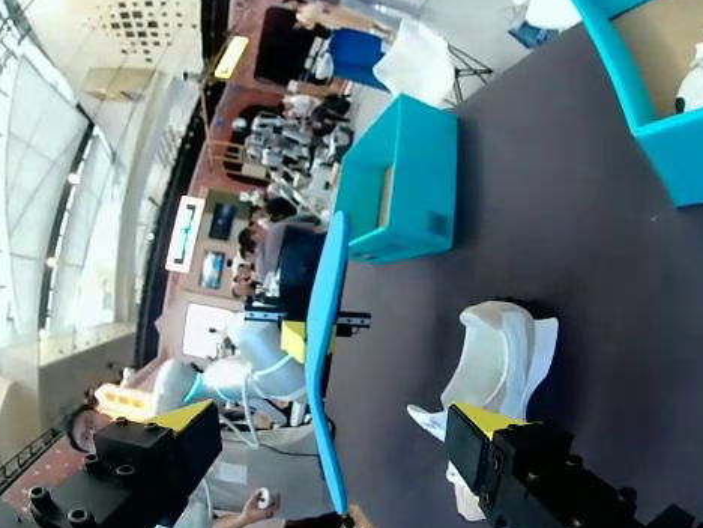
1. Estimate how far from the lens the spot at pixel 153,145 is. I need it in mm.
approx. 5720 mm
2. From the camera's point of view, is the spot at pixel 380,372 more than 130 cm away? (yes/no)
no
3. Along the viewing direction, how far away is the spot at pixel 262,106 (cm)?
approx. 636.2 cm
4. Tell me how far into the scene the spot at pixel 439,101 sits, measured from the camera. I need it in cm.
approx. 152.2 cm
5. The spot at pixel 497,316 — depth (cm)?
approx. 31.1 cm
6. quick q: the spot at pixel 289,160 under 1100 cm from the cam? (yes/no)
yes
